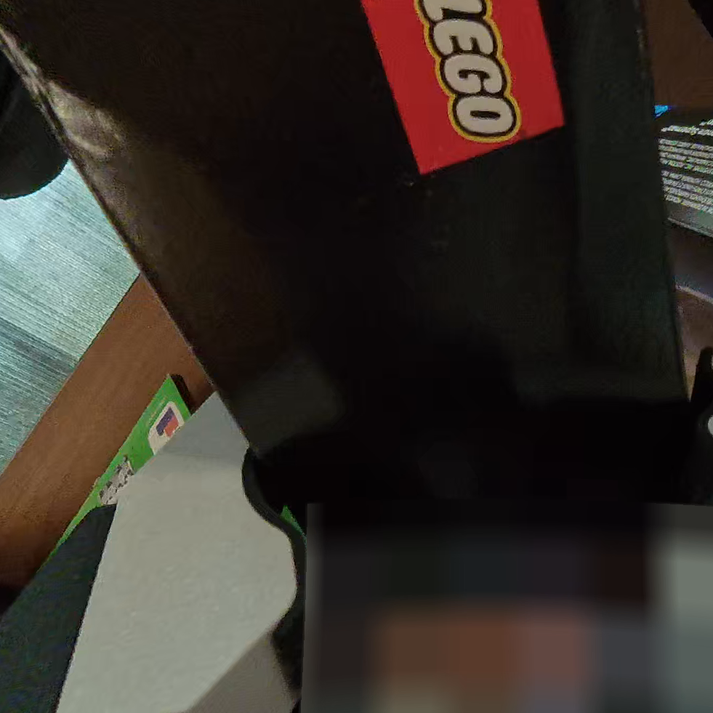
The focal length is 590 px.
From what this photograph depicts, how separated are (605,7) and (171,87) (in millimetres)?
50

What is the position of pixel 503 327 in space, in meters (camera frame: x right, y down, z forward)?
(0.023, -0.004, 0.084)

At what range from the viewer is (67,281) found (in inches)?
61.98

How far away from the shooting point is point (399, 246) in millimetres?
80

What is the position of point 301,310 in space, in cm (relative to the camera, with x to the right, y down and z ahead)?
(-0.6, -0.6, 8.4)

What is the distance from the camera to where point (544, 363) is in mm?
87

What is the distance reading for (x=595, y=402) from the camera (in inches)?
3.51

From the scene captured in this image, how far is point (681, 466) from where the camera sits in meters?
0.10

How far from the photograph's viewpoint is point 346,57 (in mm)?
71

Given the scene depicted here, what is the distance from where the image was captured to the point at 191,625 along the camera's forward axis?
7.2cm

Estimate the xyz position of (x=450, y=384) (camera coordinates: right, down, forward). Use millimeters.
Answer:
(15, 5, 88)

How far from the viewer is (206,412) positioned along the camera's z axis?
0.11 m

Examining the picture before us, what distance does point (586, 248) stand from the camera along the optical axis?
0.08 metres
